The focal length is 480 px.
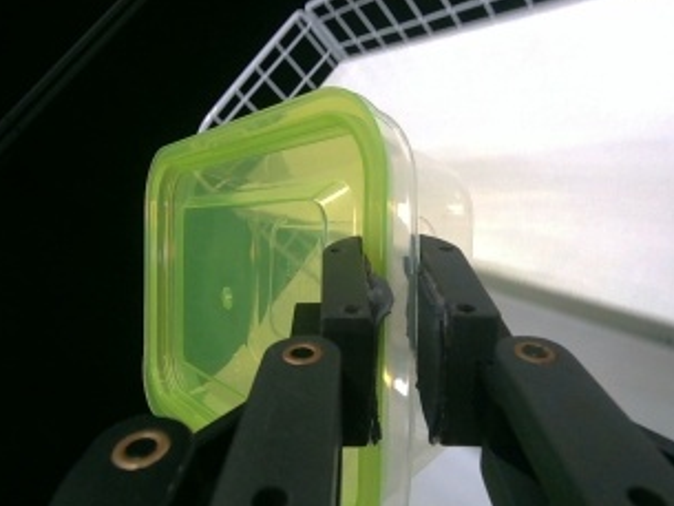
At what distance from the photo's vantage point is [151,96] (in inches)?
43.27

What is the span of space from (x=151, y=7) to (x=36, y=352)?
0.82 m

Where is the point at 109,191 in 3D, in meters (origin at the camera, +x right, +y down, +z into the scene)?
(-0.519, -0.141, 1.103)

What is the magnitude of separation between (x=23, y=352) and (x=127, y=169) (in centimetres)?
47.4

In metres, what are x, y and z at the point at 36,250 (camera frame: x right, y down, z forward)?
(-0.656, -0.005, 1.056)

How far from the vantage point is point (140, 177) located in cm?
113.2

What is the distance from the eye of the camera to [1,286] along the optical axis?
1.04 m

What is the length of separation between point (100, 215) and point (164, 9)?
48.4 cm

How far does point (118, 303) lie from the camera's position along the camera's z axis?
117.2 centimetres

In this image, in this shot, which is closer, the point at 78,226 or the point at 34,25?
the point at 34,25

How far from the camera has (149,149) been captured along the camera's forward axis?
1126mm

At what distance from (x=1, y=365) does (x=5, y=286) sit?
0.18 metres

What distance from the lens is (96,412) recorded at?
3.920ft

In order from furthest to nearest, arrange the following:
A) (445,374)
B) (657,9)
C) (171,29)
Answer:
(171,29)
(657,9)
(445,374)

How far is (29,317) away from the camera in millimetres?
1080

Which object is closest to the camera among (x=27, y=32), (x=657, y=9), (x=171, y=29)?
(x=657, y=9)

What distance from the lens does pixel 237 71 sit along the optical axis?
1.19m

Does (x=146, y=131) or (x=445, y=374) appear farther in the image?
(x=146, y=131)

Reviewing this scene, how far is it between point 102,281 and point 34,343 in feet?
0.65

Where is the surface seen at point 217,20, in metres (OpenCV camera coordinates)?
(-0.281, -0.549, 1.133)

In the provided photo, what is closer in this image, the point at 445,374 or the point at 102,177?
the point at 445,374

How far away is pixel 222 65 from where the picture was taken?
1.16m

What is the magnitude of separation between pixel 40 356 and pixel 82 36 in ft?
2.35
